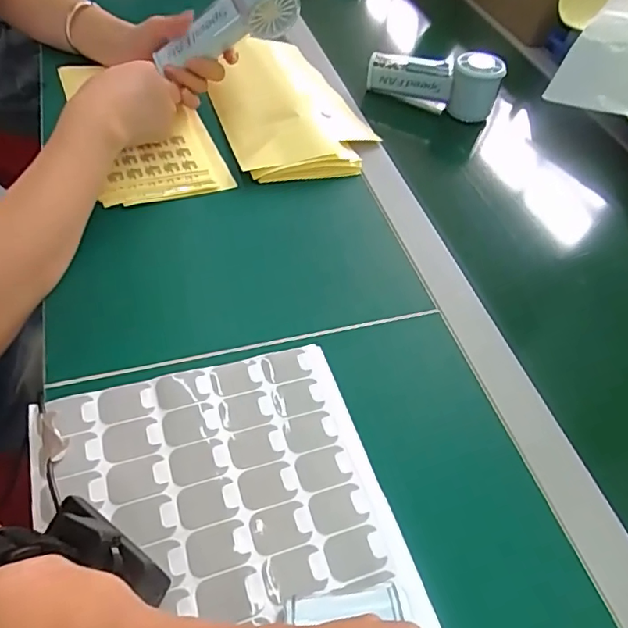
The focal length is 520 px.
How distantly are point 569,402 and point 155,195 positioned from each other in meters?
1.066

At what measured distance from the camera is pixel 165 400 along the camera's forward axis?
0.349m

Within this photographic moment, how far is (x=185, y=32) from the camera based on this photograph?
52.0 cm

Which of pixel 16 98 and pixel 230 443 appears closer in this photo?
pixel 230 443

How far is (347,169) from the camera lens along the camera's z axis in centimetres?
52.0

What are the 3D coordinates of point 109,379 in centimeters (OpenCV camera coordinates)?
(-14.1, 4.5, 35.8)

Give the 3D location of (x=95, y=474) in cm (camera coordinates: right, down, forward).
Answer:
(-13.3, 9.8, 31.6)

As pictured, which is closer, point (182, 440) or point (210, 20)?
point (182, 440)

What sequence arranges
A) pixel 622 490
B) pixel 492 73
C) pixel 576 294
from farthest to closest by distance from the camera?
pixel 576 294, pixel 622 490, pixel 492 73

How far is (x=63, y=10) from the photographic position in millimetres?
574

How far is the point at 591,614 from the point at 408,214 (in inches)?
14.32

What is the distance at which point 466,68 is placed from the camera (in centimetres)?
59.2

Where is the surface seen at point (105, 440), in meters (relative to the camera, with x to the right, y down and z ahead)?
(-0.132, 0.080, 0.329)

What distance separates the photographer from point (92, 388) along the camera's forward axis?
35.4 cm

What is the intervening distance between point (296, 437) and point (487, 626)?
8.74 inches

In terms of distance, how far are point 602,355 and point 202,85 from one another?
1041 mm

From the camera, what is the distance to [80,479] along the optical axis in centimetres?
31.3

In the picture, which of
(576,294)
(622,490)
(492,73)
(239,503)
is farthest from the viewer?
(576,294)

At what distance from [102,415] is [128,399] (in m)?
0.019

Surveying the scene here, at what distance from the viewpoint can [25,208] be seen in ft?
1.227

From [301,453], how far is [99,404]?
137 millimetres

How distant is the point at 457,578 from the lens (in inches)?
16.60

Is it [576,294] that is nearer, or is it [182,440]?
[182,440]
